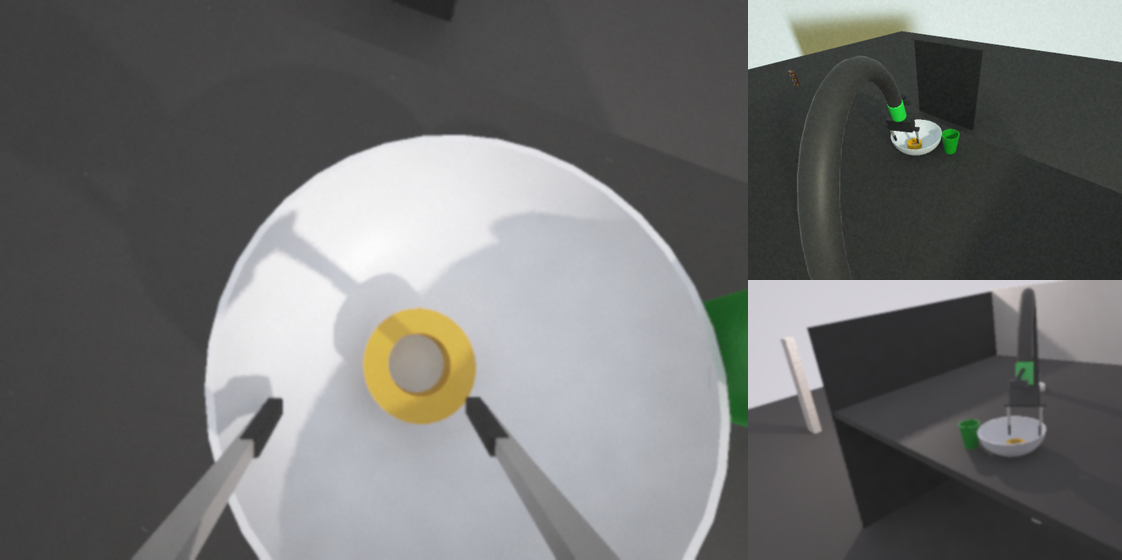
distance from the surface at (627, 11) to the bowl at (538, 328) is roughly 1.564 metres
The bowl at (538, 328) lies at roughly 0.178 metres from the camera.
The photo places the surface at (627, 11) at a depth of 1.110 metres.
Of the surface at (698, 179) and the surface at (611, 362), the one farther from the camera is the surface at (698, 179).
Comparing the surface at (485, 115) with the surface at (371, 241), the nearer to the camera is the surface at (371, 241).
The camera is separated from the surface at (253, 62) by 0.234 metres.
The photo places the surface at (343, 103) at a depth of 0.225 metres.
